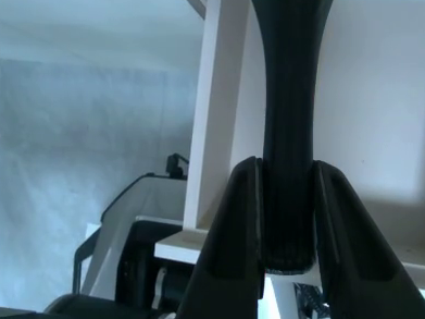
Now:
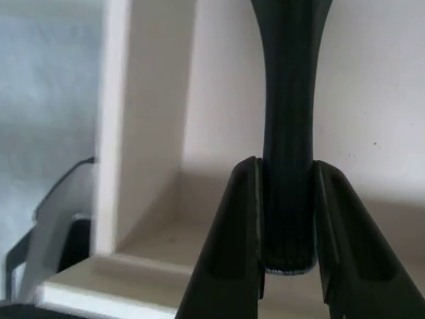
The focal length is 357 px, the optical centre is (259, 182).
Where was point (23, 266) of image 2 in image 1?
[90, 258]
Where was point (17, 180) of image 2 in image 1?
[75, 193]
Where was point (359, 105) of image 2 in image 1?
[352, 134]
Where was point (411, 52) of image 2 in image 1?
[386, 99]
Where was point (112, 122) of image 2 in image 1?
[197, 148]
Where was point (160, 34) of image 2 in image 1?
[222, 92]
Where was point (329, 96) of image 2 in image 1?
[332, 129]
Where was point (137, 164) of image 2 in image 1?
[208, 174]
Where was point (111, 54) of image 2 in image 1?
[198, 107]
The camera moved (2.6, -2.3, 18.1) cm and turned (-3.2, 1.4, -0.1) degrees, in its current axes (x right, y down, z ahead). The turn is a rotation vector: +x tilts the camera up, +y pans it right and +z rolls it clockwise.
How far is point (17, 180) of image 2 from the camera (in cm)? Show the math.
Same point in image 1: (75, 193)
Lens distortion: small
With the camera's turn undone = (75, 193) rotated by (3.2, -1.4, 0.1) degrees = (64, 173)
Disparity in x = 64 - 17 = 47 px
Pixels from centre = 64 - 259 = -195 px
Depth = (focal length * move right - pixels from centre * move ahead) / disparity = (357 * 2.6 - (-195) * 18.1) / 47 = (928.2 - (-3529.5)) / 47 = 4457.7 / 47 = 94.8 cm
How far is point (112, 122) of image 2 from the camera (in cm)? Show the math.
Same point in image 1: (197, 148)
Lens distortion: small
With the camera's turn undone = (197, 148) rotated by (3.2, -1.4, 0.1) degrees = (188, 127)
Disparity in x = 188 - 112 = 76 px
Pixels from centre = 188 - 259 = -71 px
Depth = (focal length * move right - pixels from centre * move ahead) / disparity = (357 * 2.6 - (-71) * 18.1) / 76 = (928.2 - (-1285.1)) / 76 = 2213.3 / 76 = 29.1 cm
